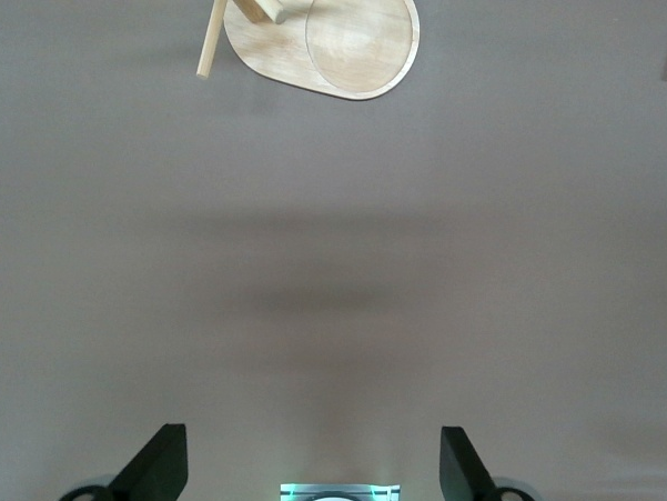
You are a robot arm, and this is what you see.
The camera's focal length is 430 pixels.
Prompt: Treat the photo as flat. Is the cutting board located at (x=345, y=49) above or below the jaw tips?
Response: above

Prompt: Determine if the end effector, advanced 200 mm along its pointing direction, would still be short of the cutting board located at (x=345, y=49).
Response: yes

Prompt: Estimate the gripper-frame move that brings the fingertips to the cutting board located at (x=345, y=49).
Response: right: 13 mm, then up: 283 mm, then forward: 344 mm

